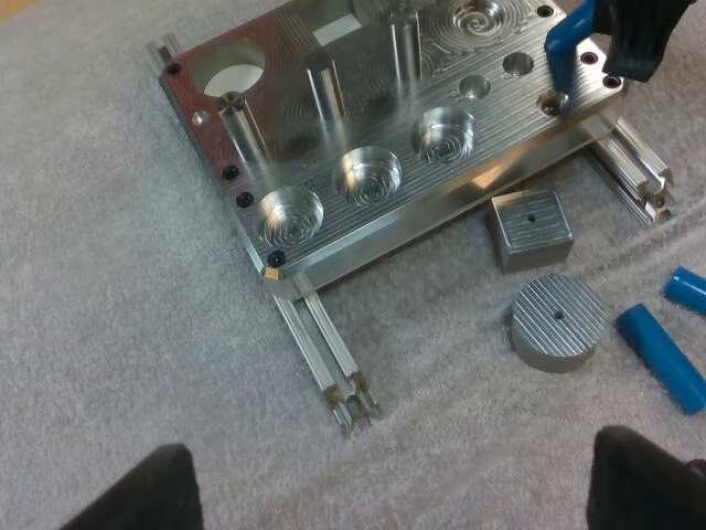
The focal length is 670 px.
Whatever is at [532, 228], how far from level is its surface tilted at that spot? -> 1 deg
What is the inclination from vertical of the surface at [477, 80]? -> 89 deg
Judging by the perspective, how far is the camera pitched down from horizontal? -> 63 deg
